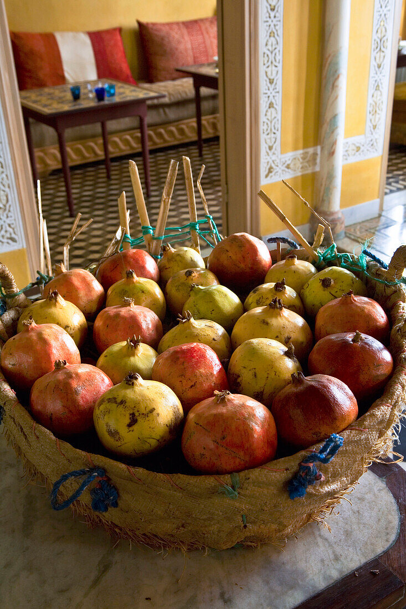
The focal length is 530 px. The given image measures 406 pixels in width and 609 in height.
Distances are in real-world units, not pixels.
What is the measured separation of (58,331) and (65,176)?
10.6 feet

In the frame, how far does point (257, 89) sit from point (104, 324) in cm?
218

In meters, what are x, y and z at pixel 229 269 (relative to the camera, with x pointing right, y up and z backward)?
(0.06, 0.07, -1.11)

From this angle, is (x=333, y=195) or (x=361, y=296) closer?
(x=361, y=296)

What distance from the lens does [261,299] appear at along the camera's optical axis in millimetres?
966

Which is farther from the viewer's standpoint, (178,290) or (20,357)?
(178,290)

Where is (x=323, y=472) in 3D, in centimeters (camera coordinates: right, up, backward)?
(14, -20, -63)

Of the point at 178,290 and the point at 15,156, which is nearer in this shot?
the point at 178,290

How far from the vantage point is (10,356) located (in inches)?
32.9

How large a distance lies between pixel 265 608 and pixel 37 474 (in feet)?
1.17

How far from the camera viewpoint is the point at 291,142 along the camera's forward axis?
3.01 meters

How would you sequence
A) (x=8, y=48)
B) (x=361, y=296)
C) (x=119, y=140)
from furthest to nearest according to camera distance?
(x=119, y=140) > (x=8, y=48) > (x=361, y=296)

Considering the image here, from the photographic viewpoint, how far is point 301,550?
70 centimetres

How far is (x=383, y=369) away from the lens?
76cm

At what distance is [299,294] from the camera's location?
1044mm

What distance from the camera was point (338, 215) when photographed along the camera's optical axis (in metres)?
3.26

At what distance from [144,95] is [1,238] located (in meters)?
2.08

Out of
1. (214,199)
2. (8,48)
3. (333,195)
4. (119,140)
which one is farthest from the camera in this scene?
(119,140)

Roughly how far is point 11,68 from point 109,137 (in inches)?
111

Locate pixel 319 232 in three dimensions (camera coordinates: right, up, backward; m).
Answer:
(0.26, 0.16, -1.19)

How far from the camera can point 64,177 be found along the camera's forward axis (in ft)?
12.4

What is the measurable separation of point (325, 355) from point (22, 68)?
491 cm

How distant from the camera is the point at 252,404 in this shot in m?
0.67
